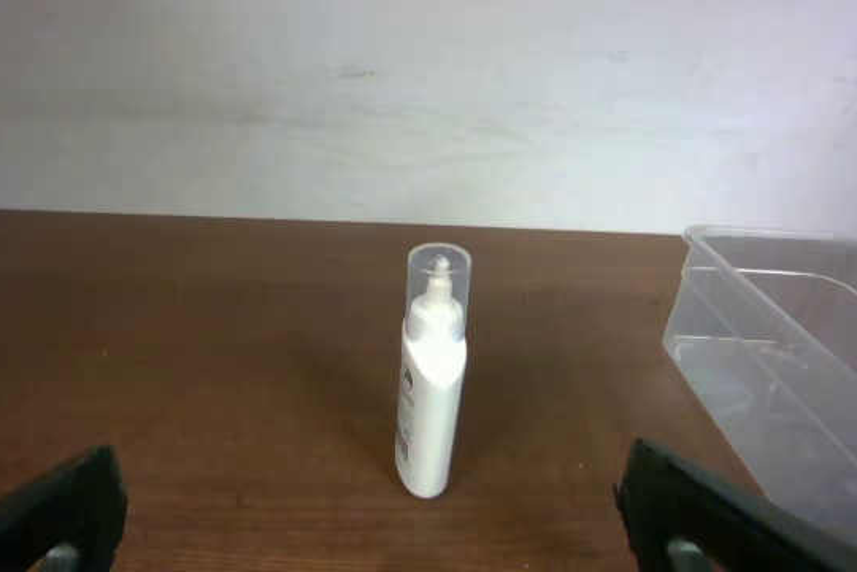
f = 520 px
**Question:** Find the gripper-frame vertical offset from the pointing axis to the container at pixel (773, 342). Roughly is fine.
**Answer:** 8 cm down

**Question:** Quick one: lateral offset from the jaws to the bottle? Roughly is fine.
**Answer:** 3 cm right

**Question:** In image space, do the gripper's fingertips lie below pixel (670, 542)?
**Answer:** no

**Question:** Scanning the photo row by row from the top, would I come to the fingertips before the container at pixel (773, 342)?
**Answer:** no

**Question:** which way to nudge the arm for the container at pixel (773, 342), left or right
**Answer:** right

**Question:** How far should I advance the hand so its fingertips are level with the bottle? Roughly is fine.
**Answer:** 14 cm

